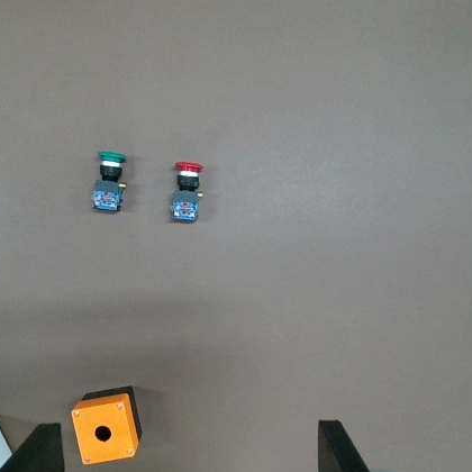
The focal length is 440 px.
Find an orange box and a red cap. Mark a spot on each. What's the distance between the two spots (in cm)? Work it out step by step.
Orange box: pixel (108, 429), depth ≈ 59.2 cm
Red cap: pixel (185, 165), depth ≈ 58.5 cm
Gap in the image plane ≈ 37.4 cm
Depth gap = 59.2 - 58.5 = 0.7 cm
Total distance = √(gap in the image plane² + depth gap²) = √(37.4² + 0.7²) = 37.4 cm
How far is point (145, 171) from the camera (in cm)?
61.3
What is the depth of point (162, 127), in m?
0.607
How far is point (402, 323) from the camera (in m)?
0.635
